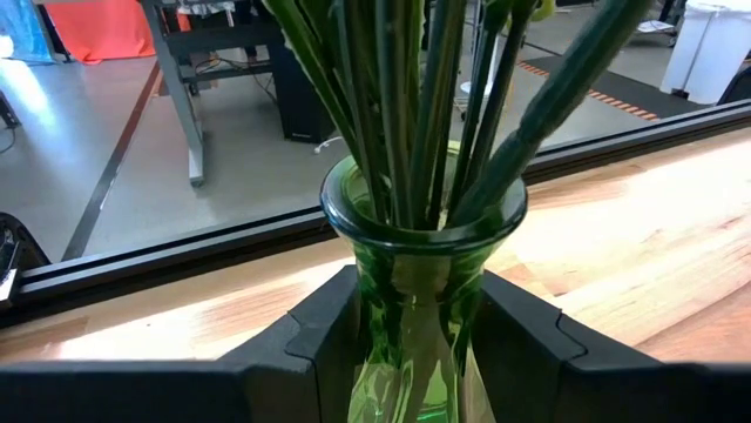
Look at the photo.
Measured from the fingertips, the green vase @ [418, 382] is 0.030 metres away.
